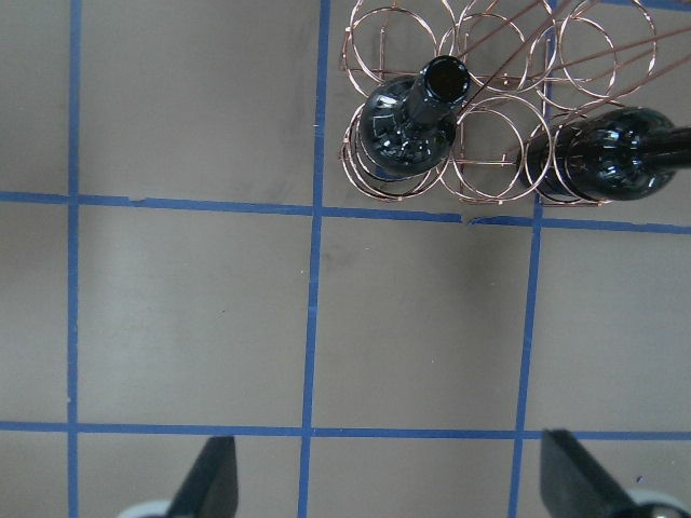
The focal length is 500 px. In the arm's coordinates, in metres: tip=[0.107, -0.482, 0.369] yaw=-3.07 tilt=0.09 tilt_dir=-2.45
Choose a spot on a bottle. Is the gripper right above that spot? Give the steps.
Bottle: pixel (408, 118)
Where the gripper would land: (335, 299)
Error right in the picture: about 0.042 m
Error up in the picture: about 0.144 m
Picture right, in the arm's axes = (cos(yaw), sin(yaw)) = (cos(-3.07), sin(-3.07)) = (-0.997, -0.072)
Picture up, in the arm's axes = (-sin(yaw), cos(yaw)) = (0.072, -0.997)
Move = error right * picture right + error up * picture up = 0.042 * (-0.997, -0.072) + 0.144 * (0.072, -0.997) = (-0.032, -0.147) m
New position = tip + move = (0.107, -0.482) + (-0.032, -0.147) = (0.075, -0.629) m
Length of the move = sqrt((-0.032)^2 + (-0.147)^2) = 0.150 m
Lined up (within 0.02 m)? 0.150 >= 0.02, so no
